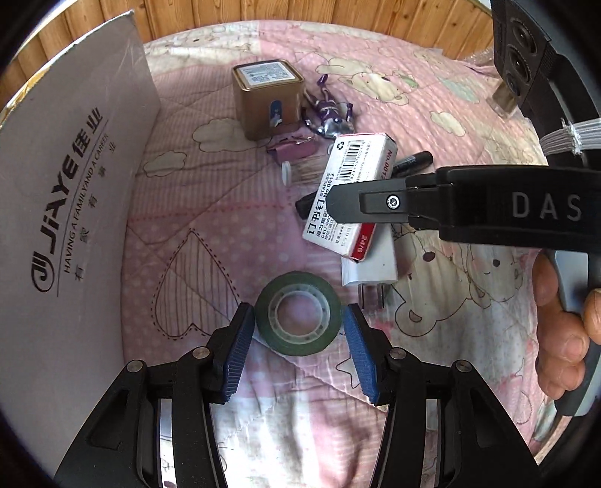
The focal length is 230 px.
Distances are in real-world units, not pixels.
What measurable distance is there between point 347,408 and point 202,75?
0.34m

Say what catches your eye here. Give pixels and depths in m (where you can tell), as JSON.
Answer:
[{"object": "staple box", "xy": [357, 164], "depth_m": 0.111}, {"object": "green tape roll", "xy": [299, 318], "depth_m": 0.127}, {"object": "large cardboard box", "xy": [64, 210]}, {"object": "pink quilt", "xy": [210, 210], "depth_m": 0.145}]

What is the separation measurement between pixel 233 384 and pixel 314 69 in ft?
0.98

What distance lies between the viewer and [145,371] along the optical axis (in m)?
0.06

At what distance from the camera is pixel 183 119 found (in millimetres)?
172

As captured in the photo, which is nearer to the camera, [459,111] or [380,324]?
[380,324]

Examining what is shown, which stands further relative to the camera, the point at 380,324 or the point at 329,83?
the point at 329,83

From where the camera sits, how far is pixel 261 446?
0.10 metres

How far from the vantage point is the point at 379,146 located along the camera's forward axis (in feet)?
0.34

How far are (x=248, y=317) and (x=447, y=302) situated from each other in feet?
0.45

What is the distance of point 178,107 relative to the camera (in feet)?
0.58

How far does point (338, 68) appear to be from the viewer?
221 millimetres

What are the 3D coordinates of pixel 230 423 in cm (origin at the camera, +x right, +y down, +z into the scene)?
(-3.9, 10.2, 10.3)

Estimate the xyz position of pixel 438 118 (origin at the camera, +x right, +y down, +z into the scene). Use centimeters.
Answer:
(17.2, -15.9, 21.2)

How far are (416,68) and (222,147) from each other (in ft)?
1.18

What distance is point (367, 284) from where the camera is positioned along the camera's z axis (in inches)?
5.33

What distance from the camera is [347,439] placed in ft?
0.34
